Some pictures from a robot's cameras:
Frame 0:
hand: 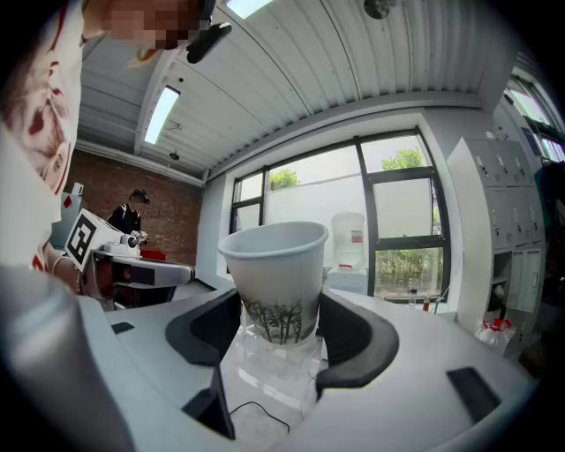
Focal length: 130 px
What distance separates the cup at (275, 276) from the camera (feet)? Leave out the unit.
0.2
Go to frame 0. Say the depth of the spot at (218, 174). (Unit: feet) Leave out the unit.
9.6
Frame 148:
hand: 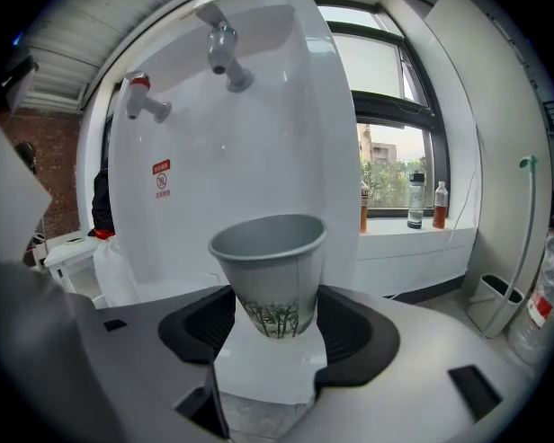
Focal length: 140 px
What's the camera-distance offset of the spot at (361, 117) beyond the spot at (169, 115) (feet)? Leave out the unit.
1.7
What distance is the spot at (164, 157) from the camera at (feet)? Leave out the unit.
0.4
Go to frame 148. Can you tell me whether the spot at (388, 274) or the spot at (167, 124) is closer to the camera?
spot at (167, 124)
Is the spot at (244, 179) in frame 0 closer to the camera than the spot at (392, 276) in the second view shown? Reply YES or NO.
NO.
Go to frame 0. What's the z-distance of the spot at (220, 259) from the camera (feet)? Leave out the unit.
8.3
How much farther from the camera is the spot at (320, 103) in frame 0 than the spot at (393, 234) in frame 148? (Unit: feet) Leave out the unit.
3.4
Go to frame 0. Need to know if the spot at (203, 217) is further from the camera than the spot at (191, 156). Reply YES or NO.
YES.
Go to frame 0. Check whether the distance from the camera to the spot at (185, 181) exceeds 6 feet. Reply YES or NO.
YES.
